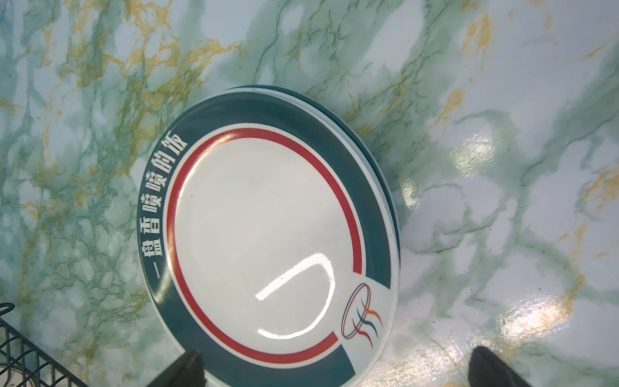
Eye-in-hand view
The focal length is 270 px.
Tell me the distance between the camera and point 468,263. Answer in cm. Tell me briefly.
Roughly 15 centimetres.

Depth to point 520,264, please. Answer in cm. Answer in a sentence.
That's 14 centimetres.

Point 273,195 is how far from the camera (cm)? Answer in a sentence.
It's 18 centimetres away.

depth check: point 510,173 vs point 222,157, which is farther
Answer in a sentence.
Point 222,157 is further away.

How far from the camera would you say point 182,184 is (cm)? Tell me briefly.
About 19 centimetres from the camera.

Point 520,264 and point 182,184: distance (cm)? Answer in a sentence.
The distance is about 21 centimetres.

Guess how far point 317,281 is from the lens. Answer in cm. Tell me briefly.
Approximately 17 centimetres.

